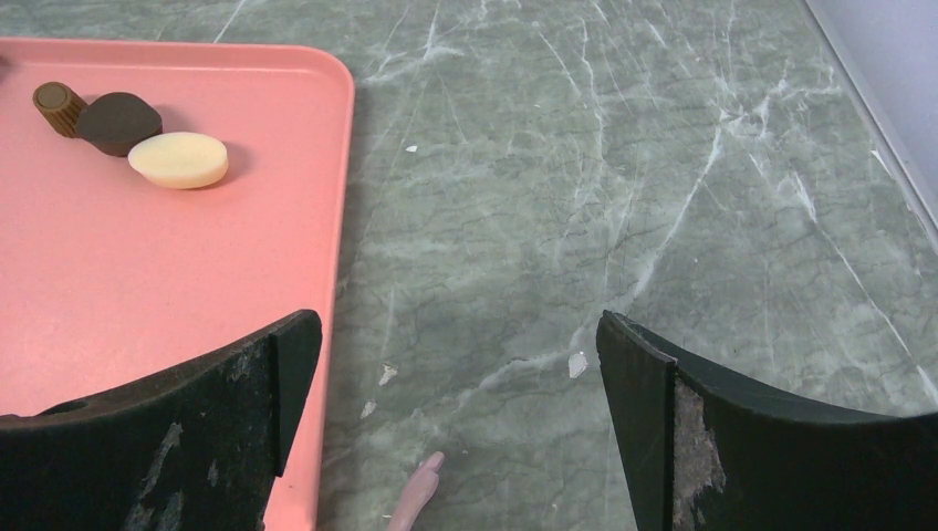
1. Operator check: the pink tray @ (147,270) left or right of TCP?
left
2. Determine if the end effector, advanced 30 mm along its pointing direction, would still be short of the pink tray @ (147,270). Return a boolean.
true
